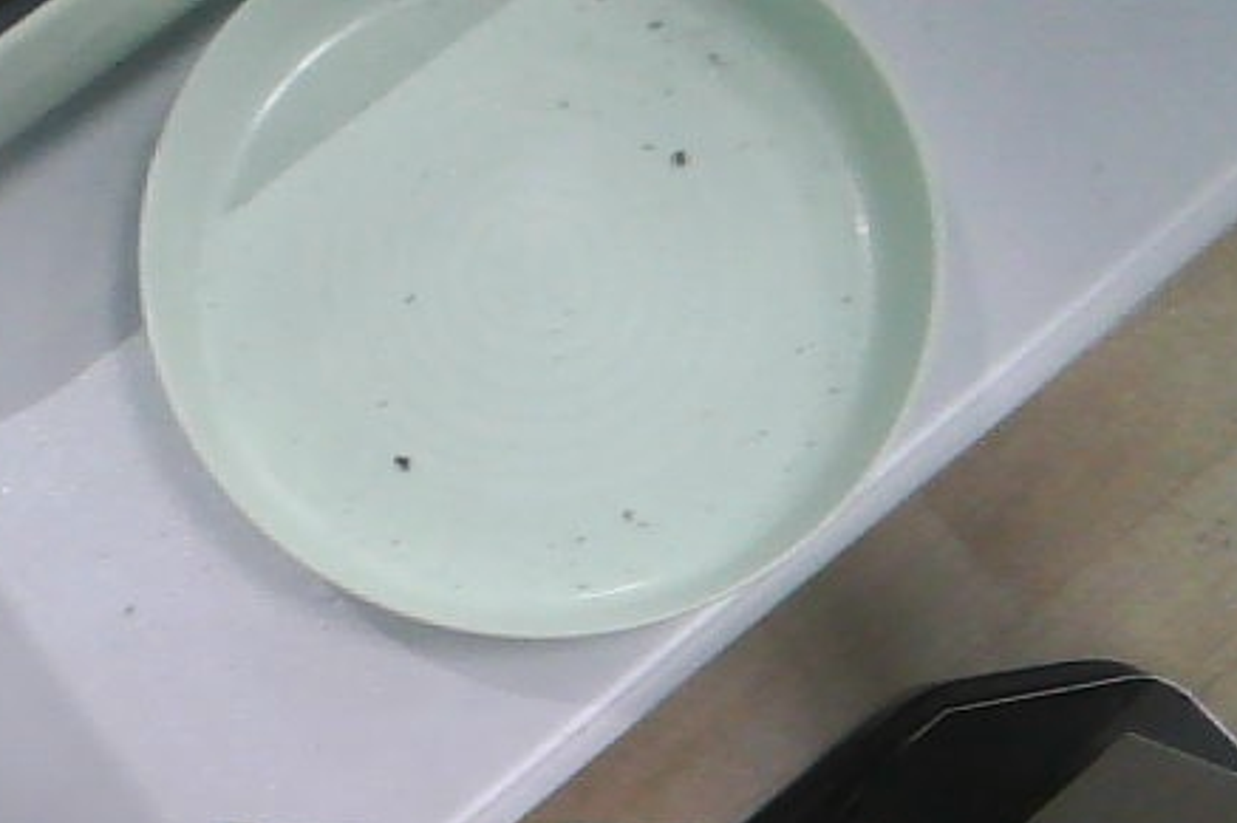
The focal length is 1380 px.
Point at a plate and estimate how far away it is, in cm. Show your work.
Position in the image: (542, 292)
Edge pixels: (148, 316), (929, 316)
Size in the image = 929 - 148 = 781 px
True size ≈ 18.1 cm
Depth = focal length * true size / size in the image = 1380 * 18.1 / 781 = 32.0 cm
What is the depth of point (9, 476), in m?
0.343
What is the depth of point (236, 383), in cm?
33.7
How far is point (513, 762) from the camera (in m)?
0.330
